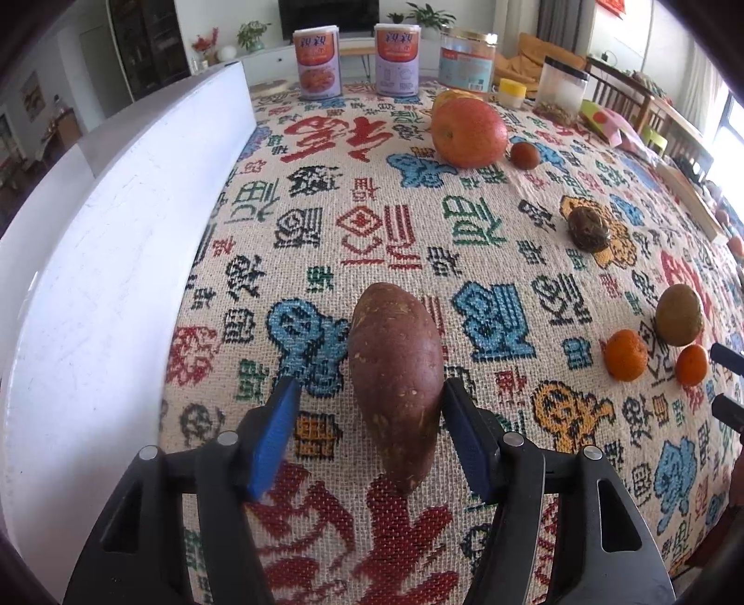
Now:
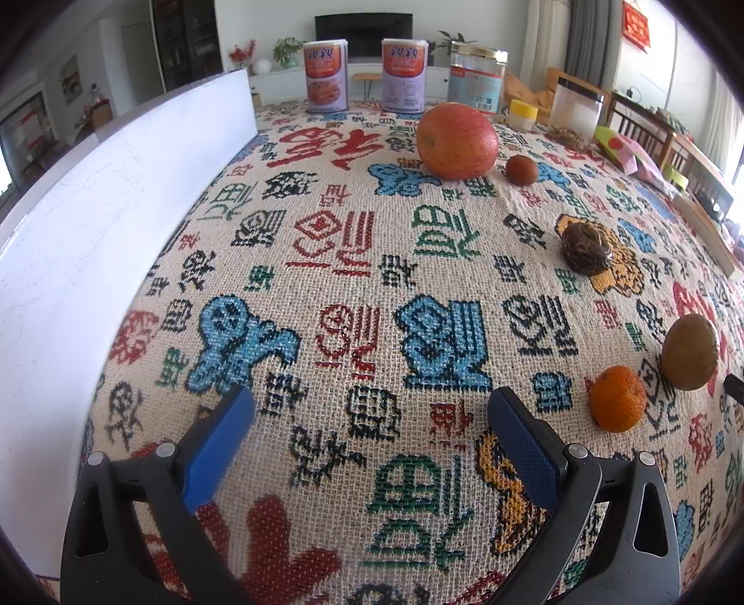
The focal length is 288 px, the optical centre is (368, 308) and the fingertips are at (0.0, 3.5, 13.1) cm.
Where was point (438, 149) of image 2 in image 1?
[456, 142]
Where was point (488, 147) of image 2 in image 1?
[501, 140]
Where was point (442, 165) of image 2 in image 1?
[460, 156]
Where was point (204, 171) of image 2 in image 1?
[220, 173]
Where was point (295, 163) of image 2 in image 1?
[312, 157]
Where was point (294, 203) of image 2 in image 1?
[327, 200]
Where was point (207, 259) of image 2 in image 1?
[252, 264]
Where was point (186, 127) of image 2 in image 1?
[199, 128]
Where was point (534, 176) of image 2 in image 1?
[537, 160]
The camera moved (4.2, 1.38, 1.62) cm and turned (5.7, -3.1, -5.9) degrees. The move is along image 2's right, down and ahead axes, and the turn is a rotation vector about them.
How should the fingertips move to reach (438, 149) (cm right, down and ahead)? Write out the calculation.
Match in image 1: (456, 142)
Lens distortion: too large to triangulate
Depth: about 18.8 cm
Right of the camera: about 5.2 cm
Down from the camera: about -11.9 cm
From the fingertips = (right, down, depth) - fingertips = (5.2, -11.9, 18.8) - (0.0, 3.5, 13.1) = (5.2, -15.4, 5.7) cm
Between the fingers? no
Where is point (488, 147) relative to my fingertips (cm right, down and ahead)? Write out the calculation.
Match in image 1: (501, 140)
Lens distortion: too large to triangulate
Depth: about 17.8 cm
Right of the camera: about 9.0 cm
Down from the camera: about -12.1 cm
From the fingertips = (right, down, depth) - fingertips = (9.0, -12.1, 17.8) - (0.0, 3.5, 13.1) = (9.0, -15.6, 4.7) cm
Between the fingers? no
